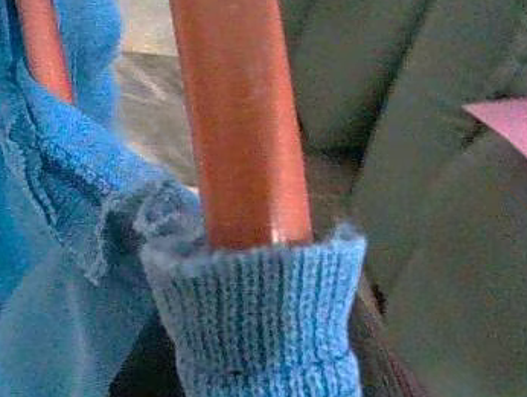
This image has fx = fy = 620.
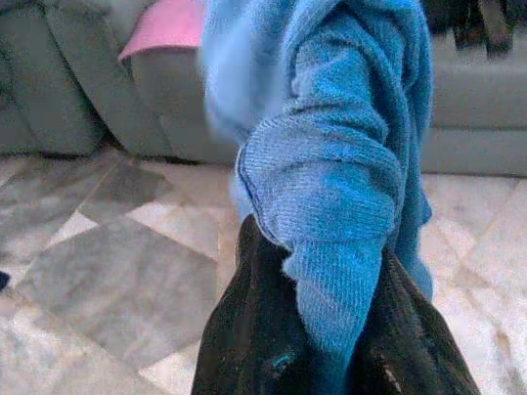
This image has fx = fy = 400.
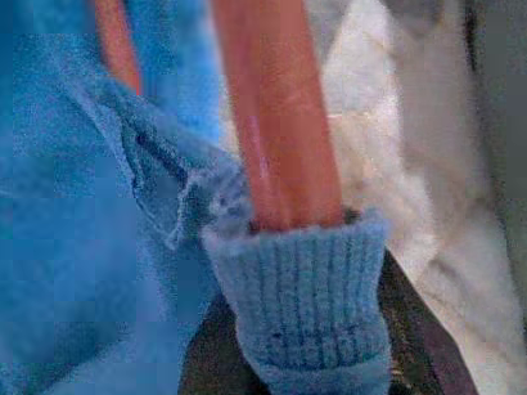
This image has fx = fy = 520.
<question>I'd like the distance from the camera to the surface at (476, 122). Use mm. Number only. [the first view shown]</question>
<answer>605</answer>
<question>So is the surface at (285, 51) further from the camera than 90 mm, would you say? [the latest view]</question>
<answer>No.</answer>
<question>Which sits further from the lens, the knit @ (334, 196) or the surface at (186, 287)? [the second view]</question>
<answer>surface at (186, 287)</answer>
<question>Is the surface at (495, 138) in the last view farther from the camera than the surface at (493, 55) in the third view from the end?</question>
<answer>Yes.</answer>
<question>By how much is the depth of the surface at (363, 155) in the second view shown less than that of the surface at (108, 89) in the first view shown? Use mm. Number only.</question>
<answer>87</answer>
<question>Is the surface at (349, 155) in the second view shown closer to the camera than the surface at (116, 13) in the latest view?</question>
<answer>Yes.</answer>
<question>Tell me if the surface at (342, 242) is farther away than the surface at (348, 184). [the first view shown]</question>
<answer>No.</answer>
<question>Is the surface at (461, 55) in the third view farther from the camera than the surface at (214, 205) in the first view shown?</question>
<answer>Yes.</answer>
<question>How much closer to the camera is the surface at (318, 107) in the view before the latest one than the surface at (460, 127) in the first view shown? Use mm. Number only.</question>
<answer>561</answer>
